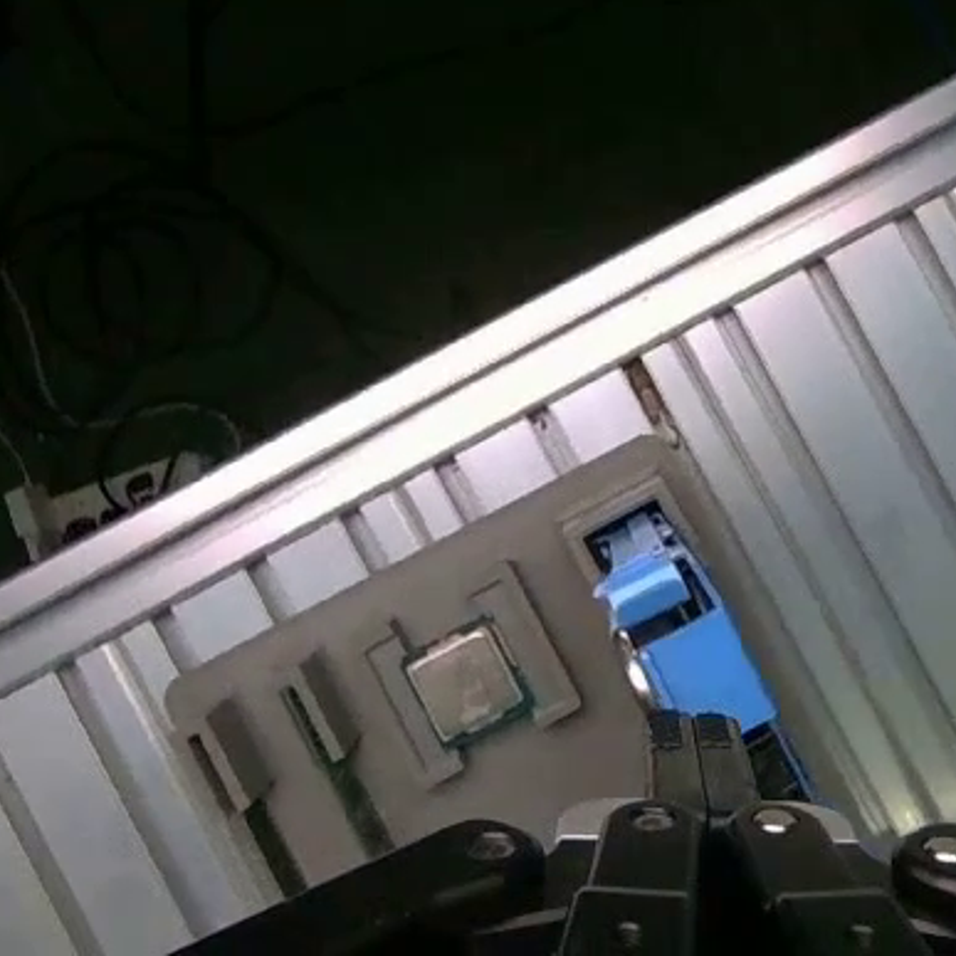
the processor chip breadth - 33 millimetres
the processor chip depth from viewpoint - 344 millimetres
